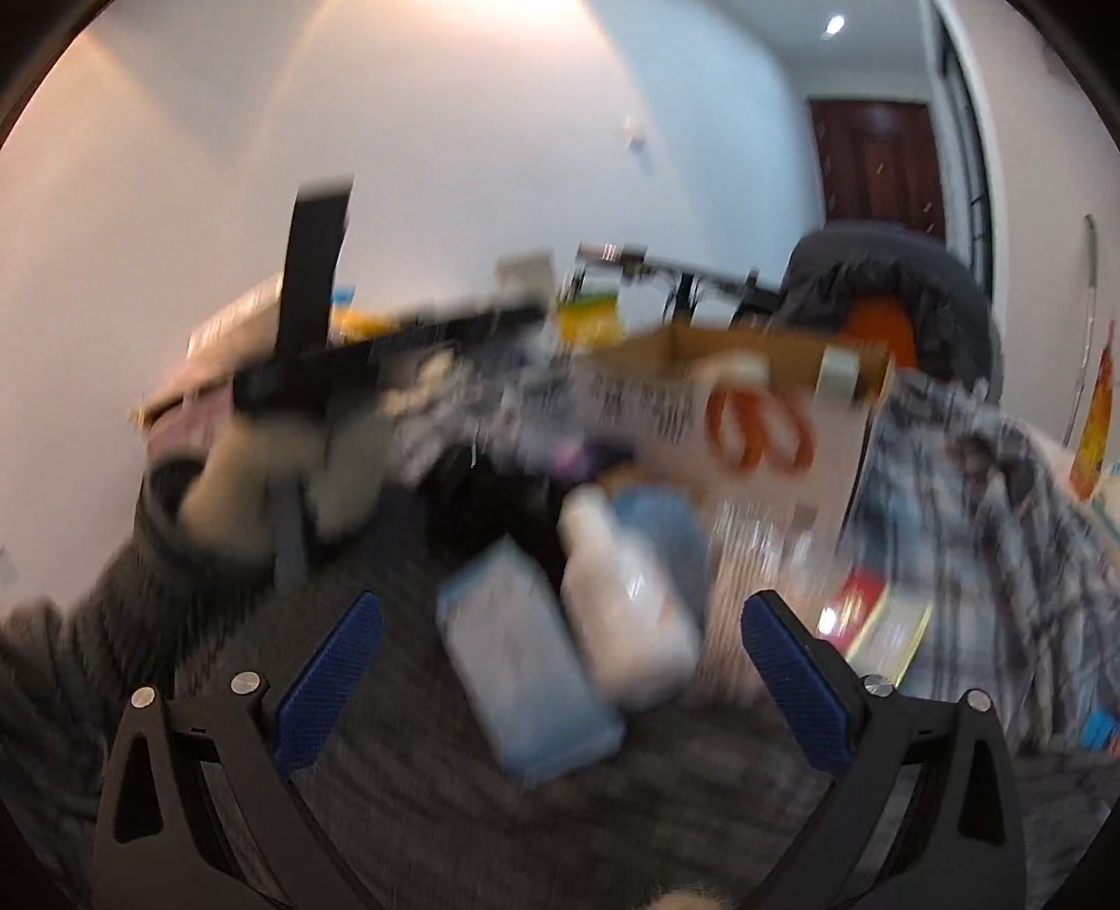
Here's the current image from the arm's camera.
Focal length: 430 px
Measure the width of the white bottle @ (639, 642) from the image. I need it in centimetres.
It's about 4.0 cm across.
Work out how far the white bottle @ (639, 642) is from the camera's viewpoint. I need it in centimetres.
The white bottle @ (639, 642) sits about 13.3 cm away.
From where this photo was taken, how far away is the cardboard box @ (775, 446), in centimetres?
The depth is 20.6 cm.
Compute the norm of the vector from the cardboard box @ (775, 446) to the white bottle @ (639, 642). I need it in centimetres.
They're about 13.3 cm apart.
